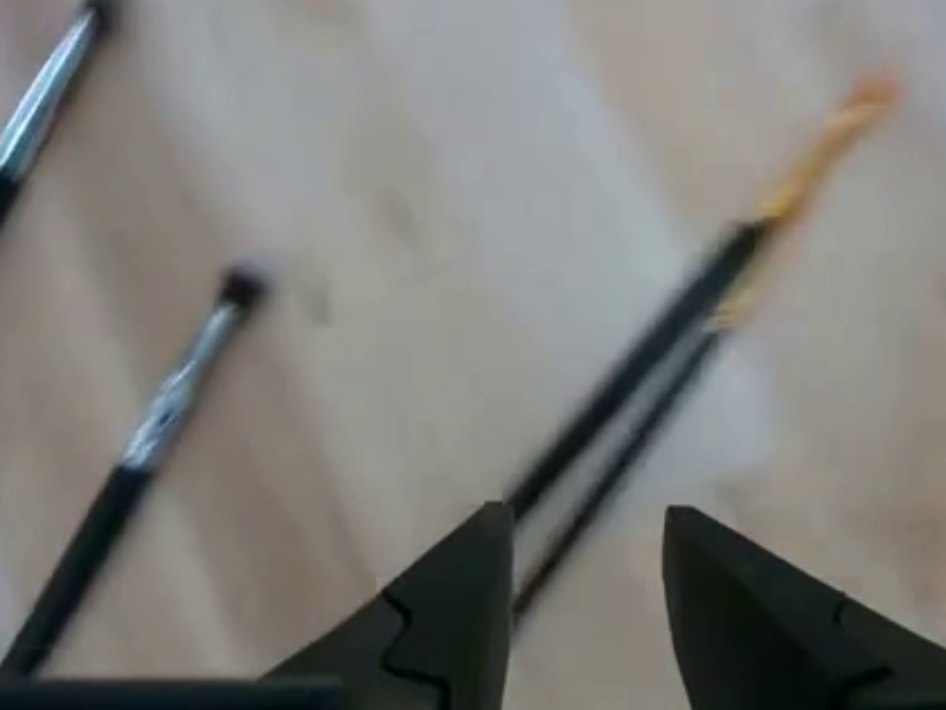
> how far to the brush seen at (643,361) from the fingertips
approx 5.9 cm
